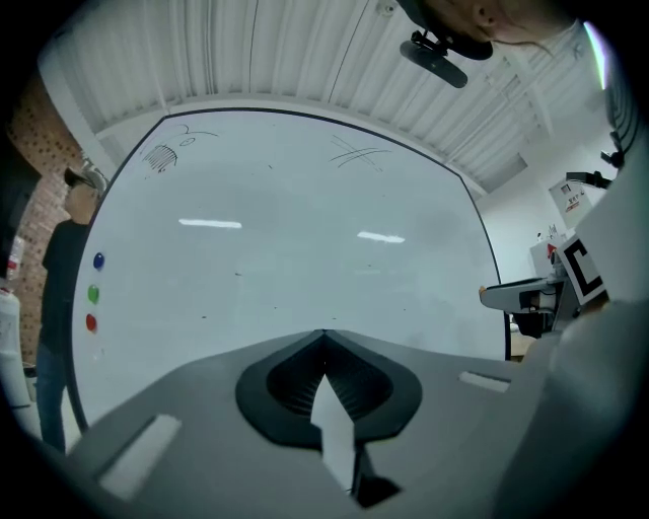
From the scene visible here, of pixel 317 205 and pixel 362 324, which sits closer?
pixel 362 324

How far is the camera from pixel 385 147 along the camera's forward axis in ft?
1.386

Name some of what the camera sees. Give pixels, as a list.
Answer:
- brick wall (30,218)
- bystander (63,294)

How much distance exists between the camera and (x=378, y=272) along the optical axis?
0.243 metres

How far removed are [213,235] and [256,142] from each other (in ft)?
0.804

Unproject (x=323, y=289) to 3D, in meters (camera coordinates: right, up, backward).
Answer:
(-0.003, -0.044, -0.210)

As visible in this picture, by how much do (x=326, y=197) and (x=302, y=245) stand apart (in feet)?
0.359

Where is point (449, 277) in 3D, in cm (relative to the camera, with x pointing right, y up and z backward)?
(28.2, -4.5, -29.3)

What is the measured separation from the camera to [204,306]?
0.159 m

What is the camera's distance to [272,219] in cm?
22.5

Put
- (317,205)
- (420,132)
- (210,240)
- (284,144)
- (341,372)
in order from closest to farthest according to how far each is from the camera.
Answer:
(341,372), (210,240), (317,205), (284,144), (420,132)

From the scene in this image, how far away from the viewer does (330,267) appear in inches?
8.81

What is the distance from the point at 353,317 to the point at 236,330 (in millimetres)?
155

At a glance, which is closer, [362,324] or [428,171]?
[362,324]

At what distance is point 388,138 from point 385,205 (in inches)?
15.08

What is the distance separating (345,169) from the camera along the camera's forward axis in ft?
1.033

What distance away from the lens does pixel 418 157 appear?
1.567 ft

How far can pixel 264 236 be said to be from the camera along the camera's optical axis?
0.212 meters
